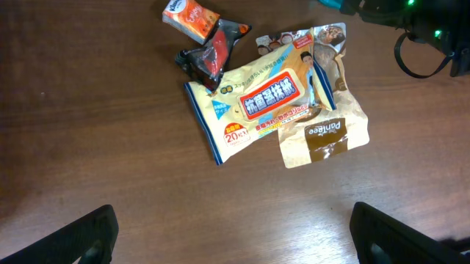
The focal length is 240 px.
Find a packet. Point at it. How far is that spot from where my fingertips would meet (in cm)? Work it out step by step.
Where the fingertips would meet: pixel (233, 216), depth ≈ 9.5 cm
Packet: pixel (258, 101), depth ≈ 35.8 cm
Forward = object depth - fingertip depth = 35.8 - 9.5 = 26.3 cm
Right of the fingertips ≈ 3.6 cm
Down from the fingertips ≈ -8.0 cm
Straight-line distance = sqrt(forward^2 + right^2 + down^2) = sqrt(26.3^2 + 3.6^2 + (-8.0)^2) = 27.7 cm
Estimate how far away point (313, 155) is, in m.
0.401
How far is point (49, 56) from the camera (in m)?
0.344
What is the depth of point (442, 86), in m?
0.490
